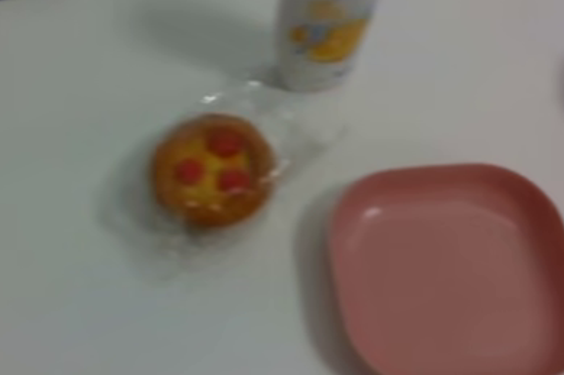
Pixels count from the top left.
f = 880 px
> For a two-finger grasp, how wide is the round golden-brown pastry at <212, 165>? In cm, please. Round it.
7 cm
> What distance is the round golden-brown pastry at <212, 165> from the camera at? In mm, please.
502 mm
